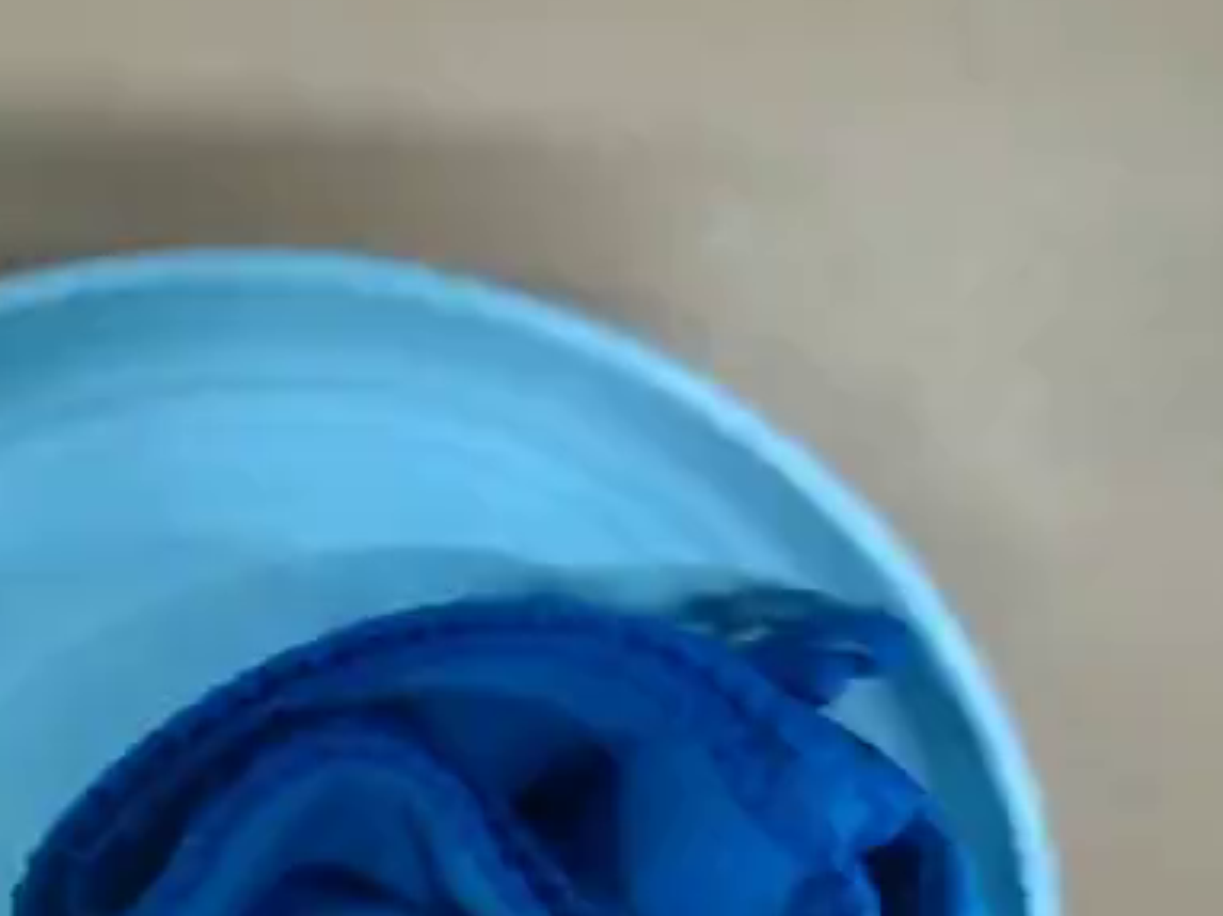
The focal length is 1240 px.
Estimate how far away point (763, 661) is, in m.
0.148
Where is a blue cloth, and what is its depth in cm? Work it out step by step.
Position in the image: (619, 792)
Endpoints: (17, 902), (974, 890)
Apparent span = √((974 - 17)² + (902 - 890)²) = 957 px
True span ≈ 11.1 cm
Depth = focal length × true span / apparent span = 1240 × 11.1 / 957 = 14.4 cm
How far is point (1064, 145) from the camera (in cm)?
15.3
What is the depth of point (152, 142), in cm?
14.9
